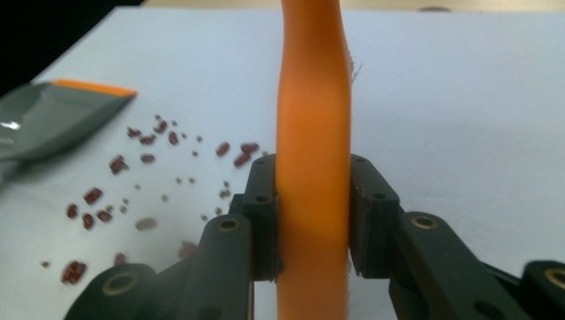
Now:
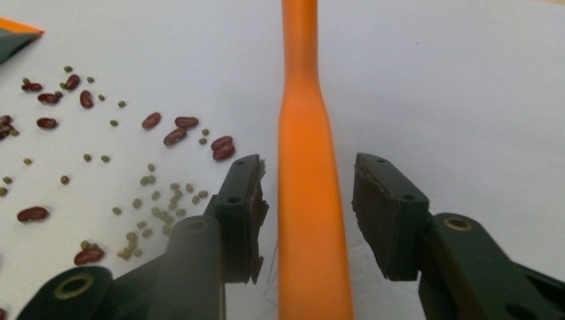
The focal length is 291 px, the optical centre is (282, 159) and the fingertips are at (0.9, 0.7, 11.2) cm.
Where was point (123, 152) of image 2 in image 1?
[204, 175]
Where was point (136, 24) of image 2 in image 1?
[203, 77]
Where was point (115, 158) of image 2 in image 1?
[198, 179]
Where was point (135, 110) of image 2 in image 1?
[209, 142]
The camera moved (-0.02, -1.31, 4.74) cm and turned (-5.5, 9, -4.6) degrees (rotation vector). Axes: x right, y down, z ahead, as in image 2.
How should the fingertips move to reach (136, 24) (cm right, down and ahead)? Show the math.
Same point in image 1: (203, 77)
Lens distortion: small, but the shift is too small to rely on once the turn is undone
Depth by eye ≈ 26.9 cm
Right of the camera ≈ -13.6 cm
Down from the camera ≈ -12.6 cm
From the fingertips = (right, down, depth) − fingertips = (-13.6, -12.6, 26.9) − (0.9, 0.7, 11.2) = (-14.5, -13.3, 15.7) cm
Between the fingers? no
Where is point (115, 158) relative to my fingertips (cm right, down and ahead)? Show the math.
Same point in image 1: (198, 179)
Lens distortion: small
With the camera's turn undone = (198, 179) rotated by (5.5, -9, 4.6) degrees = (146, 142)
Disparity in x = 146 − 115 = 31 px
Pixels from centre = 146 − 282 = -136 px
Depth = (focal length × move right − pixels from centre × move ahead) / disparity = (291 × (-0.02) − (-136) × 4.74) / 31 = (-5.82 − (-644.64)) / 31 = 638.82 / 31 = 20.6 cm
Right of the camera = (x − centre x) × depth / focal length = (115 − 282) × 20.6 / 291 = -11.8 cm
Down from the camera = (y − centre y) × depth / focal length = (158 − 159) × 20.6 / 291 = -0.1 cm
From the fingertips = (right, down, depth) − fingertips = (-11.8, -0.1, 20.6) − (0.9, 0.7, 11.2) = (-12.7, -0.8, 9.4) cm
Between the fingers? no
